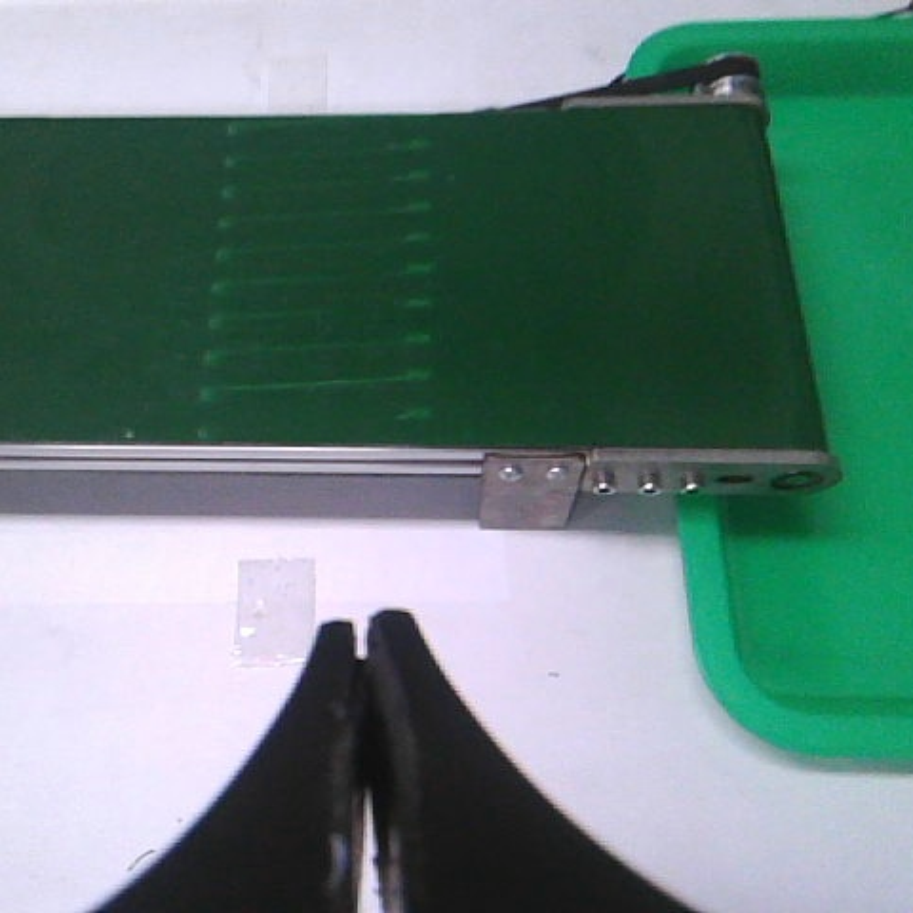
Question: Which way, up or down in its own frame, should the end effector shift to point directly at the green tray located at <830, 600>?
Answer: down

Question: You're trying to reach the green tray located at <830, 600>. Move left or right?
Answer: right

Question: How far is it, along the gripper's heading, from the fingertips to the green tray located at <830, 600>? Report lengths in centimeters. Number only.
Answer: 20.7

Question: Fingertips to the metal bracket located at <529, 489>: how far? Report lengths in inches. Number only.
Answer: 8.7

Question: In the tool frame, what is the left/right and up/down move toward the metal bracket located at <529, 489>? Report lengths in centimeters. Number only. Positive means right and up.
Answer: [5.6, -6.3]

